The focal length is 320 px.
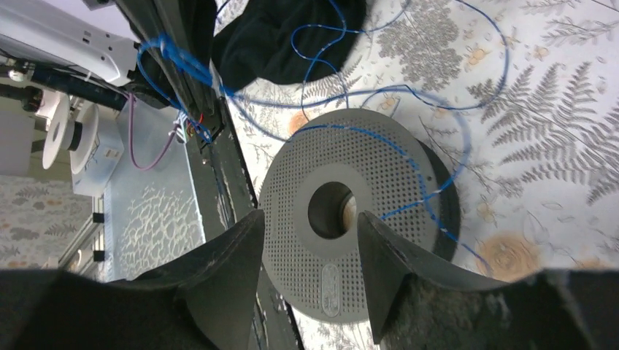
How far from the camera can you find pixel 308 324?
0.365 metres

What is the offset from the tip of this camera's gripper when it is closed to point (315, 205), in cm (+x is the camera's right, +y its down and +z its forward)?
(0.4, 0.9, 17.4)

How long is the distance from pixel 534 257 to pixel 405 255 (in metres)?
0.221

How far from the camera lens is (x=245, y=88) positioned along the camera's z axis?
535 millimetres

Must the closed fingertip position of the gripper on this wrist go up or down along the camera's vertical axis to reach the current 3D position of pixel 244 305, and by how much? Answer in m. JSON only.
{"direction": "down", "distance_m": 0.025}

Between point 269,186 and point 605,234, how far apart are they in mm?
291

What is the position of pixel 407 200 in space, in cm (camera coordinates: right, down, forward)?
(7.6, 1.8, 25.2)

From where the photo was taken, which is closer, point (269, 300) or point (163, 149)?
point (269, 300)

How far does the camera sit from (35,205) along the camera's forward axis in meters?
1.930

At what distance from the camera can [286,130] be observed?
453 mm

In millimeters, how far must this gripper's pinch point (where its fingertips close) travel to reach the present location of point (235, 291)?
61

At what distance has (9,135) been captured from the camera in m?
1.891

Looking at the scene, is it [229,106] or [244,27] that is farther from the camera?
[229,106]

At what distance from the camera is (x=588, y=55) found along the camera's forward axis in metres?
0.252

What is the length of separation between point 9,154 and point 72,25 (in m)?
2.108

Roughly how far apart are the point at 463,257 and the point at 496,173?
80 mm

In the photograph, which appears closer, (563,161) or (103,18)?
(563,161)

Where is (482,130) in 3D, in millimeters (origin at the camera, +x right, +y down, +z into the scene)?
(157, -44, 290)

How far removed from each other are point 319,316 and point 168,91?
44.7 cm

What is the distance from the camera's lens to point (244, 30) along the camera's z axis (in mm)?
465

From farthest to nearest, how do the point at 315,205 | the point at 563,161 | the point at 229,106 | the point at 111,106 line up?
the point at 111,106 → the point at 229,106 → the point at 315,205 → the point at 563,161

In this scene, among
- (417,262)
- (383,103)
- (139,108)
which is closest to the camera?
(417,262)

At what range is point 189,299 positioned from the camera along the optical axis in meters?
0.061

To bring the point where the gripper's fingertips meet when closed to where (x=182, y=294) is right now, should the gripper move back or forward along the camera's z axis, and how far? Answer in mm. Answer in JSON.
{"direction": "back", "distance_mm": 92}

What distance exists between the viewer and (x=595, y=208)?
0.231m

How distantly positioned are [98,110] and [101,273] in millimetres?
427

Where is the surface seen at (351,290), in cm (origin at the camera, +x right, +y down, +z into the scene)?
(3.3, 9.5, 26.6)
